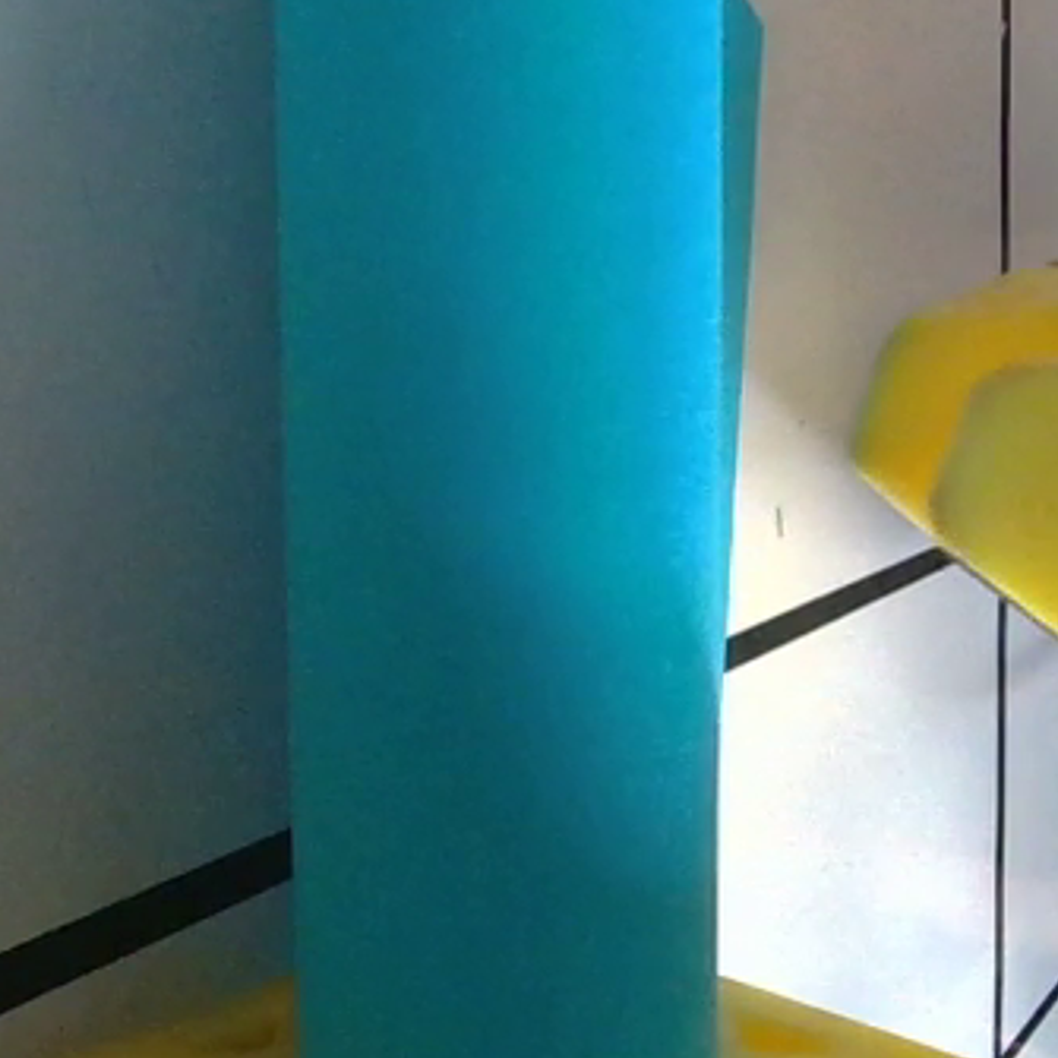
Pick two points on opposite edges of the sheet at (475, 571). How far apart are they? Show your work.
Actual span ≈ 2.3 cm
Endpoints: (288, 571), (727, 571)
Span in pixels = 727 - 288 = 439 px
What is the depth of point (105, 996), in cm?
8.5
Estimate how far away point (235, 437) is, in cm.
9.0
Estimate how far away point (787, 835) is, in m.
0.158
